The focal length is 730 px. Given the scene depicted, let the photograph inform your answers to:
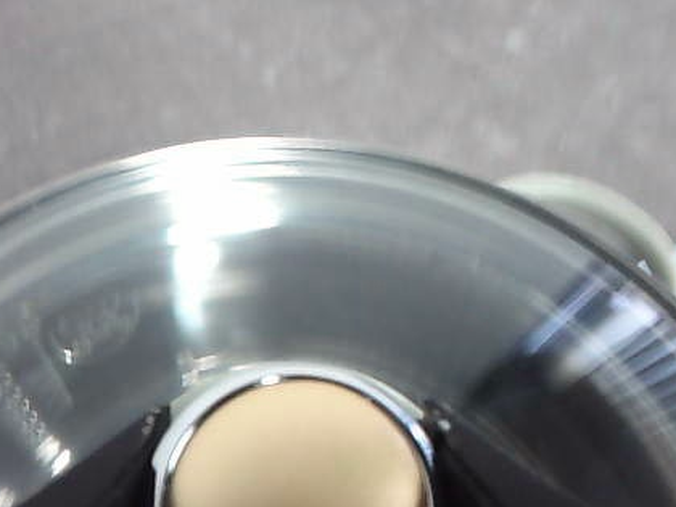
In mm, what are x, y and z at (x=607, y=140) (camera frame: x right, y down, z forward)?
(148, -62, 417)

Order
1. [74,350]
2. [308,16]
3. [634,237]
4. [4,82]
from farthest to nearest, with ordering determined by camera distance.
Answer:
[308,16] → [4,82] → [634,237] → [74,350]

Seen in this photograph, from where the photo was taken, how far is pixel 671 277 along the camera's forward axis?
221 millimetres

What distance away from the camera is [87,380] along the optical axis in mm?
196

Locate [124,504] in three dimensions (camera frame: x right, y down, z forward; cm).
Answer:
(-2.9, 3.4, 9.7)

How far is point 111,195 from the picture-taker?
0.199 m

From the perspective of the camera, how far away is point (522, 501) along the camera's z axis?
9.3 centimetres

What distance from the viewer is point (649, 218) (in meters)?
0.388

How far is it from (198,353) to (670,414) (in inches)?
4.98

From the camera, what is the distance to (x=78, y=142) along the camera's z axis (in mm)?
394

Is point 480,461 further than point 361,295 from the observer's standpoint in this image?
No

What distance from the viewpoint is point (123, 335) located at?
0.658ft

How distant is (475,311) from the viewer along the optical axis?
21.1cm

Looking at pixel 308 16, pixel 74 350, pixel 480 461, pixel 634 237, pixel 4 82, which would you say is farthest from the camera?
pixel 308 16

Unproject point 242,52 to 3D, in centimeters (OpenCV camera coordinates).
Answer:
(-5.8, -12.1, 44.3)

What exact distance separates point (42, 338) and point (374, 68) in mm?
300

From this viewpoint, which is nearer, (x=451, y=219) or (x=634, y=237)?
(x=451, y=219)

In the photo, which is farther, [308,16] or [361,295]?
[308,16]

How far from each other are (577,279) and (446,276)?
0.113 feet

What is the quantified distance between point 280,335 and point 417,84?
0.857 feet

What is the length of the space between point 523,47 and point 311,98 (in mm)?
137

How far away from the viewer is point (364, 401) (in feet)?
0.339
